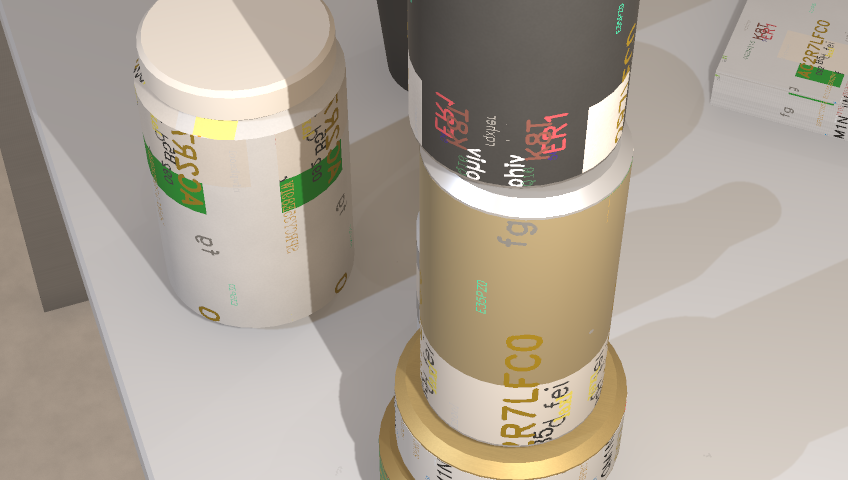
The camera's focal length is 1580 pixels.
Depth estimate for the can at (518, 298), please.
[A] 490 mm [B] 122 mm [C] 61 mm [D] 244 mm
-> A
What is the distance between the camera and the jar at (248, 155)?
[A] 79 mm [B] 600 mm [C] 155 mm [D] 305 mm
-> B
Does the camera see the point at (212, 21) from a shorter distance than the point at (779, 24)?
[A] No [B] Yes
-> B
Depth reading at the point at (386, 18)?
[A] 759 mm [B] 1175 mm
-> A
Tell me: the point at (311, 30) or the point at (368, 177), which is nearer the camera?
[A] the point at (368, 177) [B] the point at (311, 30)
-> B
